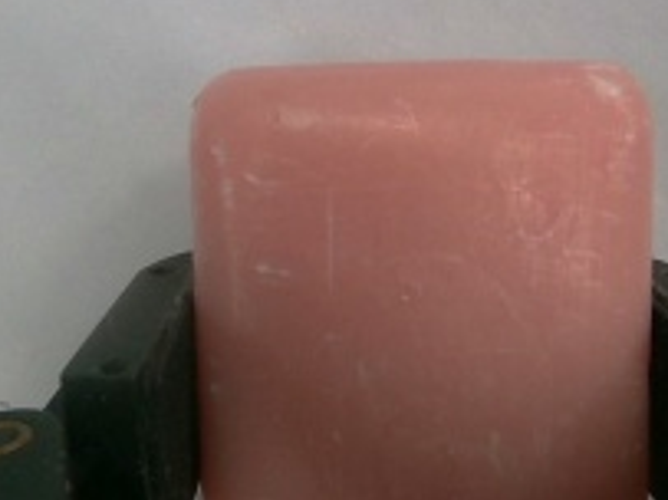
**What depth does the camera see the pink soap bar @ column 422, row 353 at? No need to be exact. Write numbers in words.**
seven centimetres

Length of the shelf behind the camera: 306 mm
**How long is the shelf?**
306 mm.

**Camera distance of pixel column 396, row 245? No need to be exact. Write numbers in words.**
seven centimetres

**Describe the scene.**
A smooth pink block with rounded corners and light scuff marks is seen up close between dark gripper jaws. The background is a plain pale grey surface.

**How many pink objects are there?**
There is one pink object.

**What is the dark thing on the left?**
A gripper jaw.

